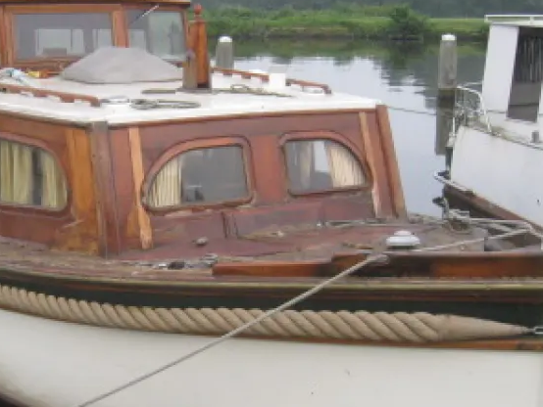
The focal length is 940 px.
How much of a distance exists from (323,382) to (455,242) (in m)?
1.47

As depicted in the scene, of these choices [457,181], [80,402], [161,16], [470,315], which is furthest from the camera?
[457,181]

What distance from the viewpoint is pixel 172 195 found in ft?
21.1

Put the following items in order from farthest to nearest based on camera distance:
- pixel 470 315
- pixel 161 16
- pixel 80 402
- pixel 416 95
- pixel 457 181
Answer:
pixel 416 95
pixel 457 181
pixel 161 16
pixel 80 402
pixel 470 315

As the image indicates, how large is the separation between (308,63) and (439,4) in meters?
44.0

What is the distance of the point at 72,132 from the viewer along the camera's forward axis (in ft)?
20.5

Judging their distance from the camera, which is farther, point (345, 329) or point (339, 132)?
point (339, 132)

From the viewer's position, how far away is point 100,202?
6.16m

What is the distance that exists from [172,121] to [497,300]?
2641mm

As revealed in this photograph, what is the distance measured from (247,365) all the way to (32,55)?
4831 millimetres

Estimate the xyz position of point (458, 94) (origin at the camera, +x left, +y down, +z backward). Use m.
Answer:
(-3.23, -1.90, -17.11)

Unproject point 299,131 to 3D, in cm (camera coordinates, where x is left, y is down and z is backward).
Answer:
(-19, -52, -695)

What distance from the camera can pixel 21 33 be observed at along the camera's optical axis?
8.92 m

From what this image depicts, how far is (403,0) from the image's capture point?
79.2 meters

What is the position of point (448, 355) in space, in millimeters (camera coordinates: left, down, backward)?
(-897, 782, -4919)

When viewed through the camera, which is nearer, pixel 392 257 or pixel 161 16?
pixel 392 257

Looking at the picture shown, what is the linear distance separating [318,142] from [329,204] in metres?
0.48

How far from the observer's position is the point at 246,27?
5319cm

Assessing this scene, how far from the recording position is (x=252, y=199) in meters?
6.67

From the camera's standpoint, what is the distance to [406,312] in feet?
16.2

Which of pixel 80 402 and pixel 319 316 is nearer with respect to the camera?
pixel 319 316

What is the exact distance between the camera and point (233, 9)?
60787 mm

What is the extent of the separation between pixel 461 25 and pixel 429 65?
17.1 m
